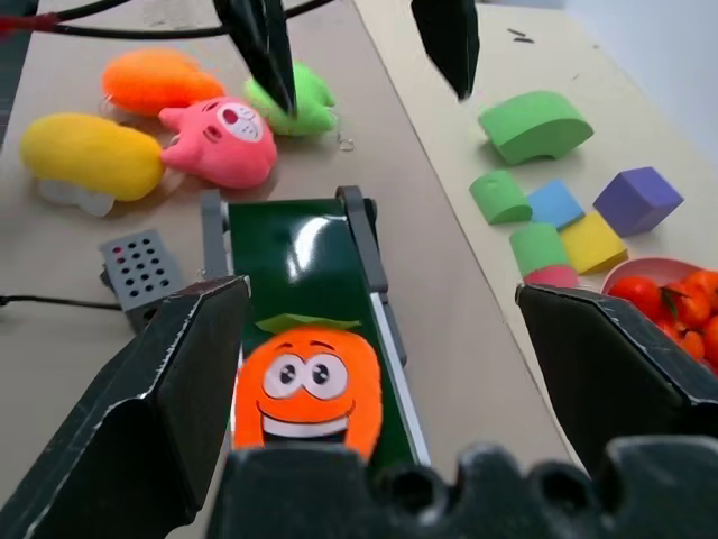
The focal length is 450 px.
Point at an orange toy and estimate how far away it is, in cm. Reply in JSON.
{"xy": [146, 81], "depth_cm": 37.9}
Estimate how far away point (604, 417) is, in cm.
7.2
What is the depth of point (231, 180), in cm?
35.2
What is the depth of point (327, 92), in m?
0.439
